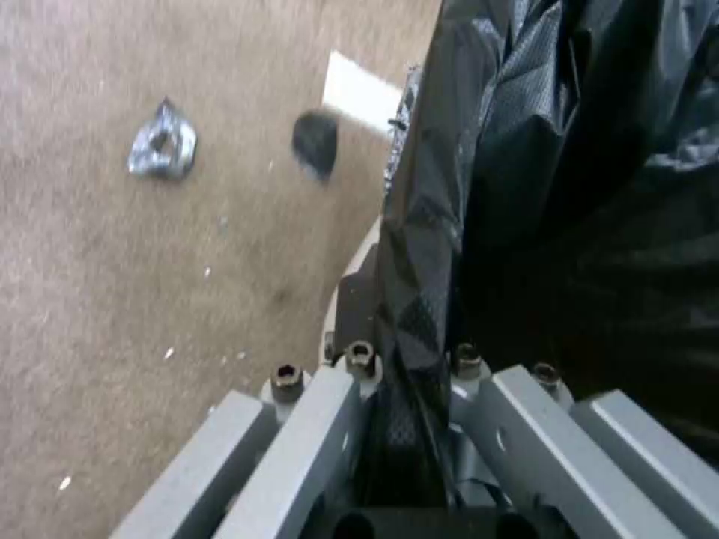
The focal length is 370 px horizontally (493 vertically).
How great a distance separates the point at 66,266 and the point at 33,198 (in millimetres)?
49

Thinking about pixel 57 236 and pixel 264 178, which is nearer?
pixel 57 236

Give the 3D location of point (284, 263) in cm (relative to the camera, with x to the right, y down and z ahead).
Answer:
(-7.6, -0.7, 37.3)

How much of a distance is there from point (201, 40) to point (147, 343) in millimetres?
232

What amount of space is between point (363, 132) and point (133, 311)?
276 mm

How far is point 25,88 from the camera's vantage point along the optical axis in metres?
0.307

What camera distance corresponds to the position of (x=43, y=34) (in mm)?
318

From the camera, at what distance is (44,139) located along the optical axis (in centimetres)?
30.7

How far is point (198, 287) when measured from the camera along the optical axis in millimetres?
338

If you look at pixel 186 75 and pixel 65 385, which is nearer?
pixel 65 385

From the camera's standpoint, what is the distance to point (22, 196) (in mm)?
296

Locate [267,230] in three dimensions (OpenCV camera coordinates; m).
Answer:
(-0.093, -0.032, 0.370)

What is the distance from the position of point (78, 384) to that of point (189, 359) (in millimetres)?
83

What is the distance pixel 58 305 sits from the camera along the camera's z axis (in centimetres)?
29.5

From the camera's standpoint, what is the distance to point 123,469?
29.7cm

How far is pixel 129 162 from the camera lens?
0.329 meters

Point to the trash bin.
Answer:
(419, 277)
